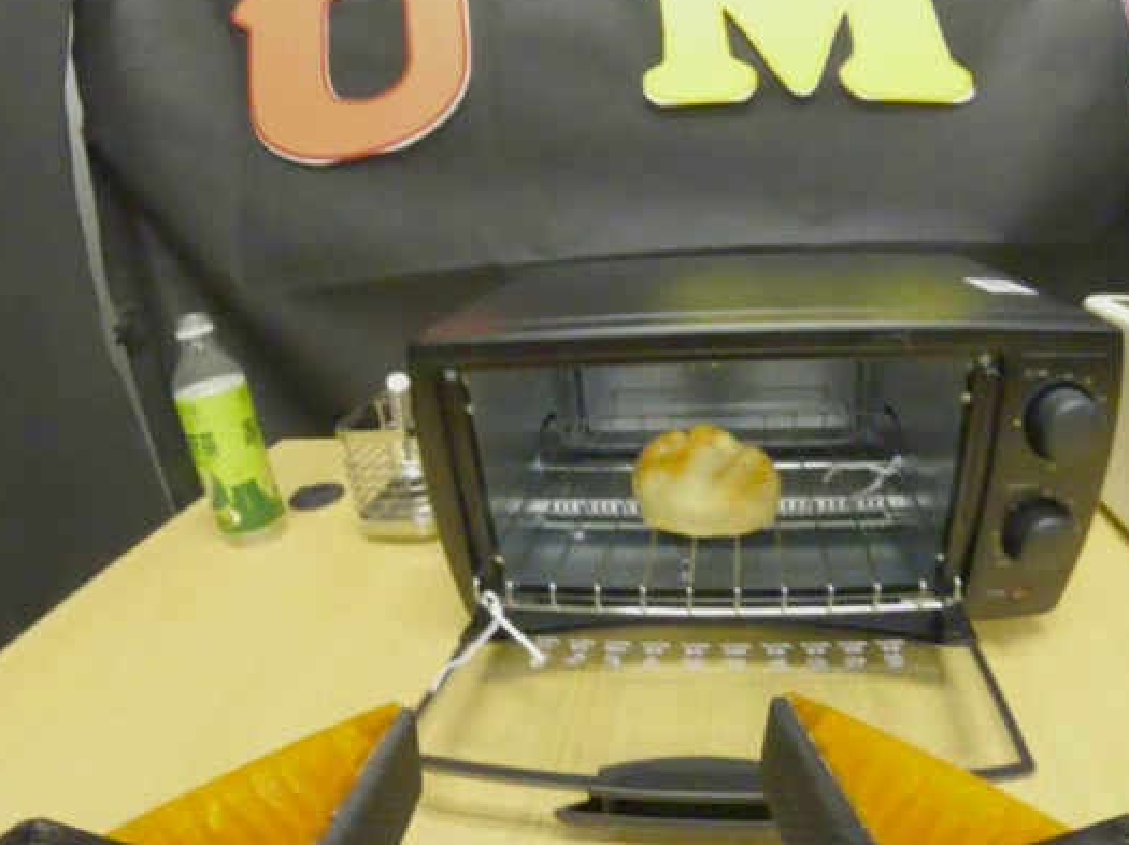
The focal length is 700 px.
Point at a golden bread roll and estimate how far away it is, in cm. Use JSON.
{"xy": [704, 478], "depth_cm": 33.6}
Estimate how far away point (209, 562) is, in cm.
51.2
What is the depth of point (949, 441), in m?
0.313
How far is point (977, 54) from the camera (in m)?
0.536
